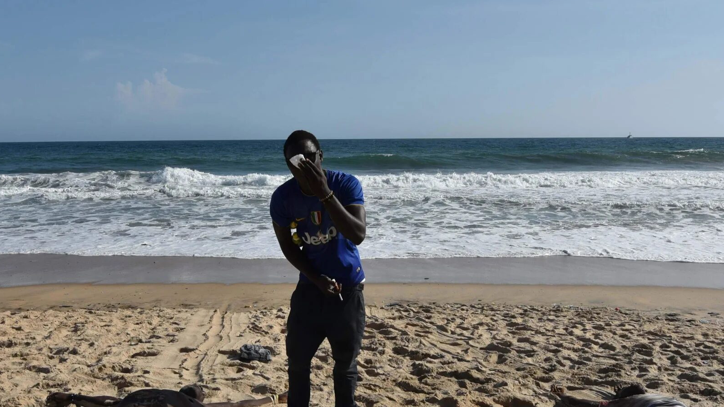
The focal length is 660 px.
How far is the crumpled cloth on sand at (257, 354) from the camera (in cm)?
543.0
